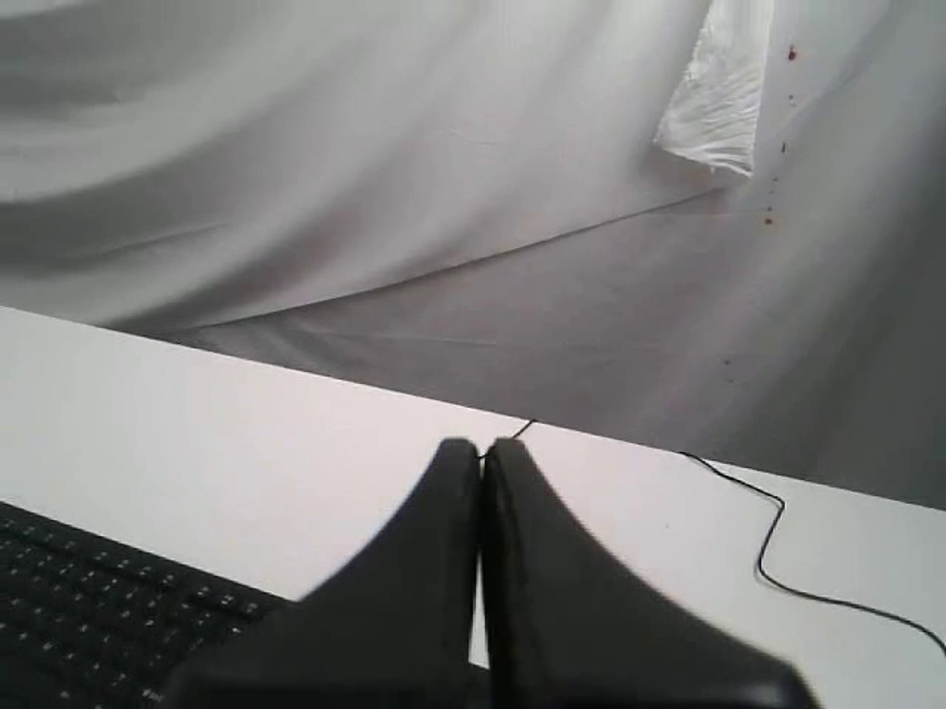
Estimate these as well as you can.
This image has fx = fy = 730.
Prompt: With depth held fixed, what translation aligns the gripper with the keyboard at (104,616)? Roughly is fine. Answer in a sentence.
Response: To aim the arm at the keyboard, jog it 230 millimetres left and 260 millimetres down.

Prompt: Project the fingertip-to-keyboard vector onto the approach axis: how long is it? Roughly is fine. Answer in a sentence.
Response: Only counting the approach direction, the keyboard is forward of the fingertip plane by 271 millimetres.

